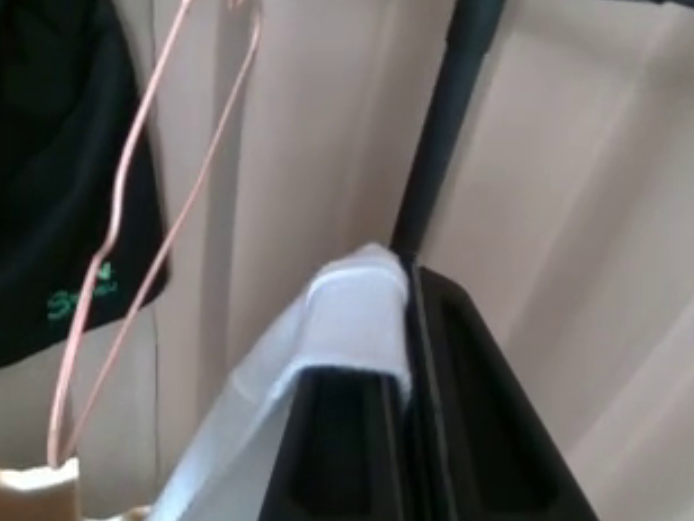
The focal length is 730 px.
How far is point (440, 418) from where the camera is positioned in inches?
3.78

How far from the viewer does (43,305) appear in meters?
0.814

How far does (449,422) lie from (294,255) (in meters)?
0.753

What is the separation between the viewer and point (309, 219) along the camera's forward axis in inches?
32.04

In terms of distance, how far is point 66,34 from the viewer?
24.51 inches

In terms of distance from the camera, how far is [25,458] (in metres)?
1.326

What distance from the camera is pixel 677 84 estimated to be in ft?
2.022

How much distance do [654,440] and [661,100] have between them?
42.7 cm

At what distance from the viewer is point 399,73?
0.697 m

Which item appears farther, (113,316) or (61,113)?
(113,316)

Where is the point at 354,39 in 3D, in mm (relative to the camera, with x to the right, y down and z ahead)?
(7, -195, 675)

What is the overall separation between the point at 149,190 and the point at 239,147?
0.470 ft

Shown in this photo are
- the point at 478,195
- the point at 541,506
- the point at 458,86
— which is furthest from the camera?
the point at 478,195

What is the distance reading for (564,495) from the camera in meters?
0.087

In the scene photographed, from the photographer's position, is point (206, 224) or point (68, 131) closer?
point (68, 131)

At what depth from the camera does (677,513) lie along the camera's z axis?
869 millimetres

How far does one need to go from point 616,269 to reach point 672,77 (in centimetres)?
19.2

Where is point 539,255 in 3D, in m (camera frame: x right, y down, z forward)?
(0.204, -0.003, 0.786)

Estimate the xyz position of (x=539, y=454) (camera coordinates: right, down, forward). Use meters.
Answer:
(0.025, 0.025, 0.093)

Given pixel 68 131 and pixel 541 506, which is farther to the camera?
pixel 68 131

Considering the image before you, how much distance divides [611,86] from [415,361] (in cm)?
59.2

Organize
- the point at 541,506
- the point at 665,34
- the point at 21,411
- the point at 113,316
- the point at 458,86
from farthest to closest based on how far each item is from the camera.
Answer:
the point at 21,411 → the point at 113,316 → the point at 665,34 → the point at 458,86 → the point at 541,506

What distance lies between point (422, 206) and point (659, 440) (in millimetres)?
601
